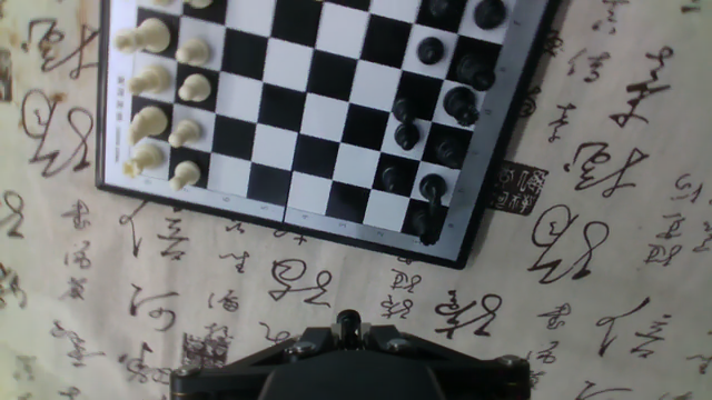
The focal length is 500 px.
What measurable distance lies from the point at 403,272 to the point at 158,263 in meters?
0.156

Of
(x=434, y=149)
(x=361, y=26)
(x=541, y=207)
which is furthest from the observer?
(x=541, y=207)

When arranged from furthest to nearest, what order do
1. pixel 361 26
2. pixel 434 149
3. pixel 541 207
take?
pixel 541 207 > pixel 434 149 > pixel 361 26

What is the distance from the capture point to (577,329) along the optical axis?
12.64 inches

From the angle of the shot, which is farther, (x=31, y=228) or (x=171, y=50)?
(x=31, y=228)

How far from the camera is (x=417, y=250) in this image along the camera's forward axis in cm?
29.2

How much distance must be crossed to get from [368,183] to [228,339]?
15.4 cm

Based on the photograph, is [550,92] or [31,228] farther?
[31,228]

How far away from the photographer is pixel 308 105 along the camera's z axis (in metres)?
0.264

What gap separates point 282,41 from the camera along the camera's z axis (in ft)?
0.829

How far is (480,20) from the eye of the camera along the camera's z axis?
0.235 meters

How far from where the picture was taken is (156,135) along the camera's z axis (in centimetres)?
27.5

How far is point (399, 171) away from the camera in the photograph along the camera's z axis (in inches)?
10.74

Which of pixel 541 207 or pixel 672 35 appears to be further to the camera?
pixel 541 207

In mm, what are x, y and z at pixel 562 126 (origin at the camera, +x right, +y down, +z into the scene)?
(110, -37, 274)

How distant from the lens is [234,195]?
0.286 metres

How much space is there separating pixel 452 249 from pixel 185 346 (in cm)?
19.6

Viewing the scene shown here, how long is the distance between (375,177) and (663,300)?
7.68 inches

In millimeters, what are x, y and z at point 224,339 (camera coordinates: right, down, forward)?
(-92, 98, 343)

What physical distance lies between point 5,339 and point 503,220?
13.77 inches

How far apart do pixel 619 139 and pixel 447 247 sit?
11.0 centimetres

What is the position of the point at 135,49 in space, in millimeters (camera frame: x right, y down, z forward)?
(-101, -66, 227)

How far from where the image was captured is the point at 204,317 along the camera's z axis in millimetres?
337
